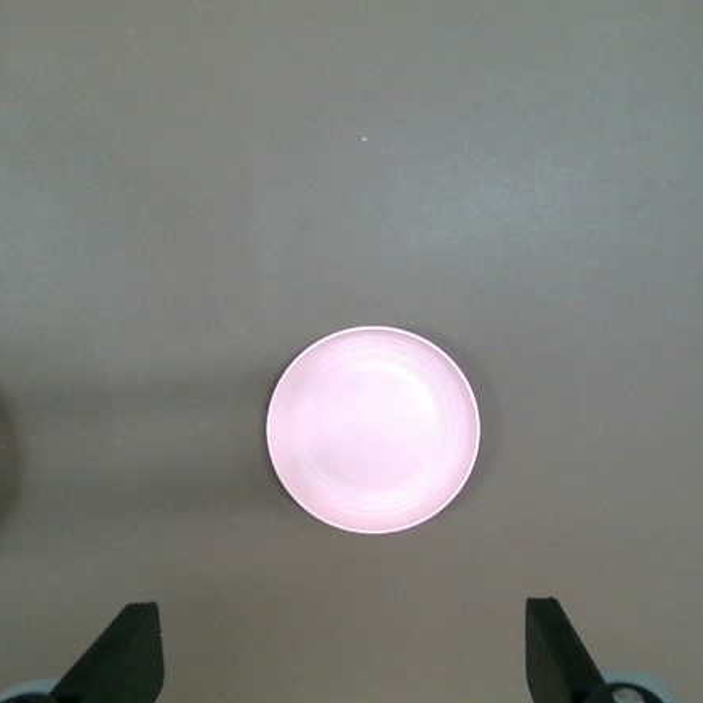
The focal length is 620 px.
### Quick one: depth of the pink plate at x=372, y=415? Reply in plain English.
From the lens, the pink plate is about 58.7 centimeters away.

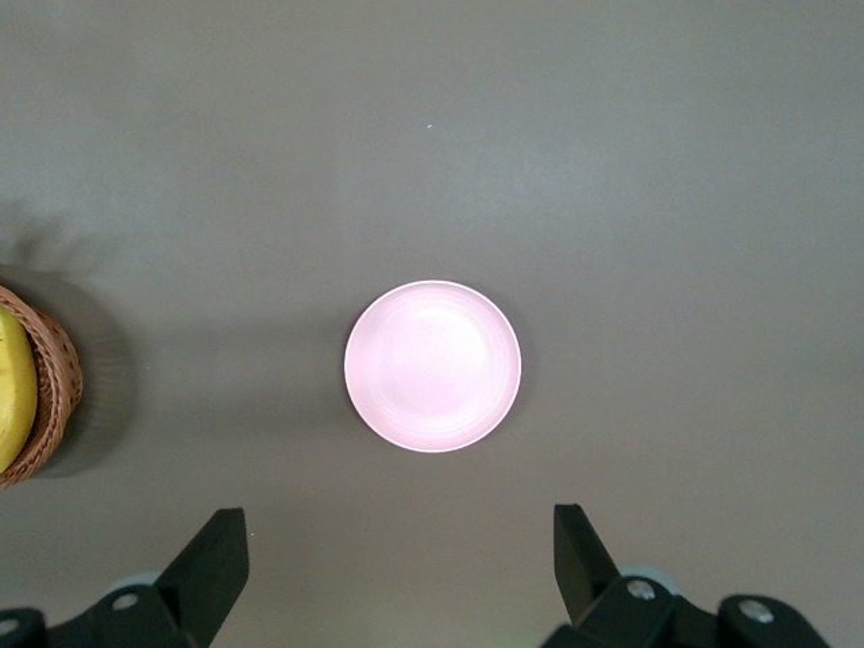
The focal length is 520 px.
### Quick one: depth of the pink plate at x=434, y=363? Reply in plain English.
From the lens, the pink plate is about 59.9 centimeters away.

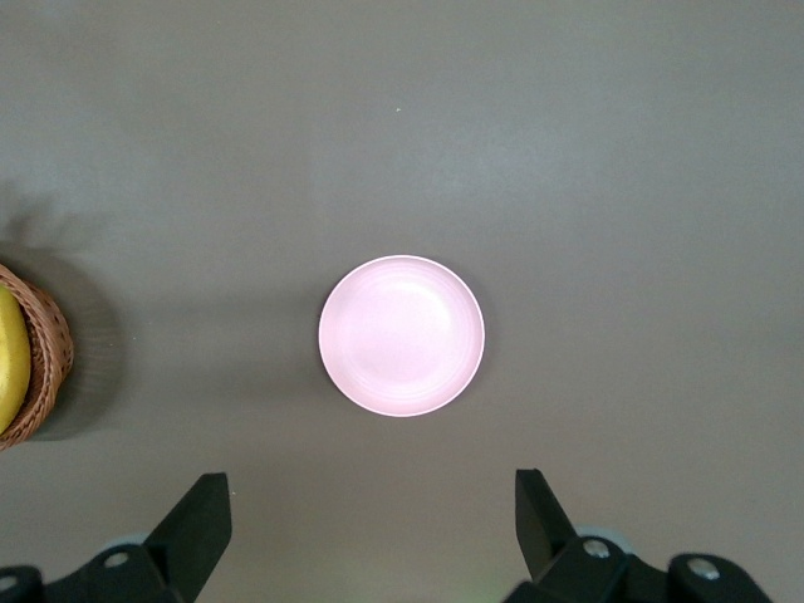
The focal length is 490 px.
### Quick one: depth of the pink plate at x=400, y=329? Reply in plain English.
From the lens, the pink plate is about 59.3 centimeters away.

